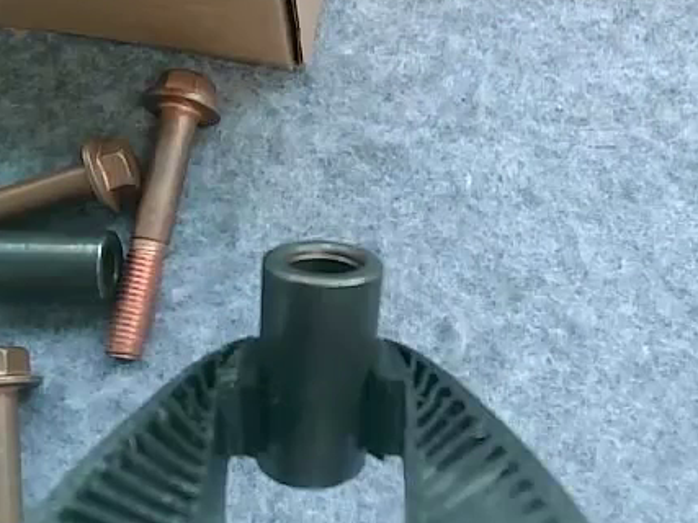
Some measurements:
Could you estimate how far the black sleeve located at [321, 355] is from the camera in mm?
116
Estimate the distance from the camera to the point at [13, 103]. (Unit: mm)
217
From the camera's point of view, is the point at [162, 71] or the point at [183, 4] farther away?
point at [162, 71]
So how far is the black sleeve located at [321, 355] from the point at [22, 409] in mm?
109
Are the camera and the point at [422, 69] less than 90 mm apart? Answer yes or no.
no
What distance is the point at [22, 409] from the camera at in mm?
191
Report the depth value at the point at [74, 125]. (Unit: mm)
214
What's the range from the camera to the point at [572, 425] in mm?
179
